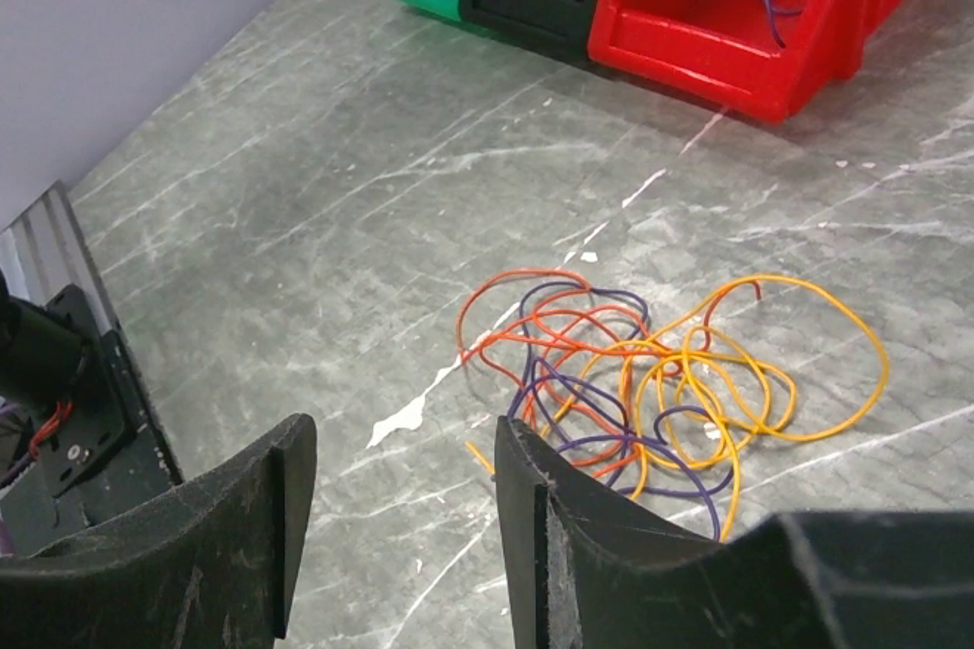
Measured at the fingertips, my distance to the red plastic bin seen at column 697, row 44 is 27.3 cm.
